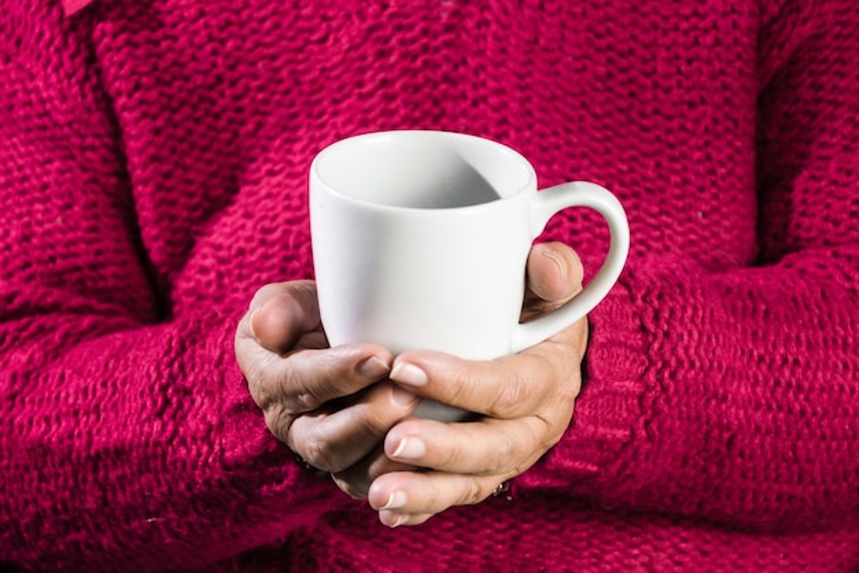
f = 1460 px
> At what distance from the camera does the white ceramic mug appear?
52.6 cm or so.
